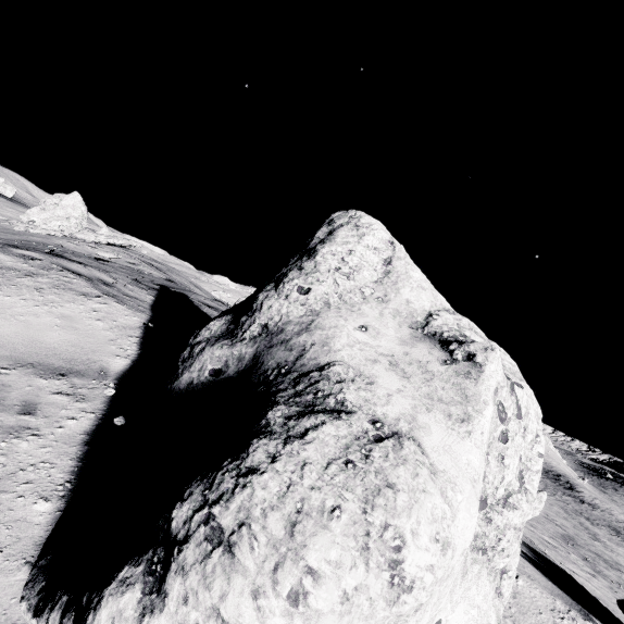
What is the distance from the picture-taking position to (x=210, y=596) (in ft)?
3.38

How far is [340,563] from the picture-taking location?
103 cm

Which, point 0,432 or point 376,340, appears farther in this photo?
point 0,432

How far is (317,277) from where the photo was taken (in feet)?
7.89

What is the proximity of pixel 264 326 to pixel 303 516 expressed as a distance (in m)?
1.41

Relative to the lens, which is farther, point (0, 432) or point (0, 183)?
point (0, 183)

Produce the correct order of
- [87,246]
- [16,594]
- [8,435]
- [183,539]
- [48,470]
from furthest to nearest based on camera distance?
[87,246], [8,435], [48,470], [16,594], [183,539]

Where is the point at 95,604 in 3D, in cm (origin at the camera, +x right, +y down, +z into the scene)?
(-76, 102, 117)

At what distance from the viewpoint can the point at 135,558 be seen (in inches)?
49.8

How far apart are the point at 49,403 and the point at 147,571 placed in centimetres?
260

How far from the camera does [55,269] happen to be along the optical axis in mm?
5642

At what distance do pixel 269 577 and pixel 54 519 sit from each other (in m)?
1.80

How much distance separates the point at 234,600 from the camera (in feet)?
3.29

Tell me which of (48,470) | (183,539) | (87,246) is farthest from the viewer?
(87,246)

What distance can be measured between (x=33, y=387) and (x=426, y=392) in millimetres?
3549

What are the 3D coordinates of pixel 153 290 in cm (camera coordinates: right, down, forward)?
(-365, -47, 803)

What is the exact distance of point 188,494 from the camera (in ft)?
4.27

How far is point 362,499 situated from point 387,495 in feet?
0.28

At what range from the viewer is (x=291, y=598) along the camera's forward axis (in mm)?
993

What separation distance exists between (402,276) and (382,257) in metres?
0.22

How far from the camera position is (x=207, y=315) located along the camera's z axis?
870 cm

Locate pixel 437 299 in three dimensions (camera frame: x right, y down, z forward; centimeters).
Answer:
(87, -8, 241)
